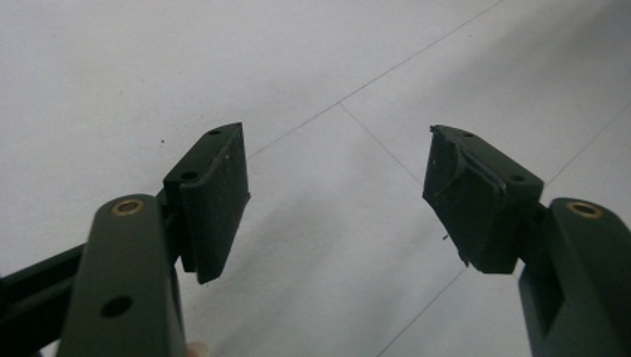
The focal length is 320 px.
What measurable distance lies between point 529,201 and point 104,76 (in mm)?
188

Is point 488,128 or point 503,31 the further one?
point 503,31

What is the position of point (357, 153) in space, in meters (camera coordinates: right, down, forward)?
(0.019, -0.011, 0.148)

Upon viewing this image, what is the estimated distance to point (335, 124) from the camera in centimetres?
15.5

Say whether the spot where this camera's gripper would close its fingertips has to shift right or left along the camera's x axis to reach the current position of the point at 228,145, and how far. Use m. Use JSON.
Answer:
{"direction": "left", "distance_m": 0.030}

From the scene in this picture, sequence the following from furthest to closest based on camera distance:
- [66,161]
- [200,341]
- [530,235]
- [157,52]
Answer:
[157,52] → [66,161] → [200,341] → [530,235]

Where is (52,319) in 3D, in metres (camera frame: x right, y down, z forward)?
(-0.052, 0.028, 0.064)

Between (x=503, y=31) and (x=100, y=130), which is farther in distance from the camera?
(x=503, y=31)

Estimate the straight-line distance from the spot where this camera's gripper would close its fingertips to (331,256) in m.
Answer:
0.040

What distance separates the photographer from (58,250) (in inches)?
4.85

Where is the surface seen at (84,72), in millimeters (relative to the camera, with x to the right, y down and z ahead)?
(-118, -54, 163)

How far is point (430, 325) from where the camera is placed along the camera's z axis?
117 mm

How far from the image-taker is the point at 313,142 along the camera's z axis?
0.493 feet

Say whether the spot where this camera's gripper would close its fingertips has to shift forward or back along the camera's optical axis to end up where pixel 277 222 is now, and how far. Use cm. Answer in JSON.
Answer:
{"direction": "forward", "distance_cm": 2.5}

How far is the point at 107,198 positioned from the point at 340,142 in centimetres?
10.2

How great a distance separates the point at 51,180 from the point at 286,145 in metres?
0.101

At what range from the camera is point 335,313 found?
118 millimetres

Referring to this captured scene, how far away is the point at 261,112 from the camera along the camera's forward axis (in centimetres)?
15.7

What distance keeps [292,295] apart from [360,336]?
2.8 centimetres

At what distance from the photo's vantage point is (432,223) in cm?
13.5

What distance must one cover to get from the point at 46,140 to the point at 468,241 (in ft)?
0.577

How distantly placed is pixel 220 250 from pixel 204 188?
21 millimetres

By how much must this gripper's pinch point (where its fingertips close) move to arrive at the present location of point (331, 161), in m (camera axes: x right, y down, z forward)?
(0.002, -0.003, 0.038)

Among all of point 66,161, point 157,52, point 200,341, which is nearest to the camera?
point 200,341

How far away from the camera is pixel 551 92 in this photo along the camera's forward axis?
0.559 ft

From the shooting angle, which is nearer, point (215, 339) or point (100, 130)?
point (215, 339)

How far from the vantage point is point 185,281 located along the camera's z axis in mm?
121
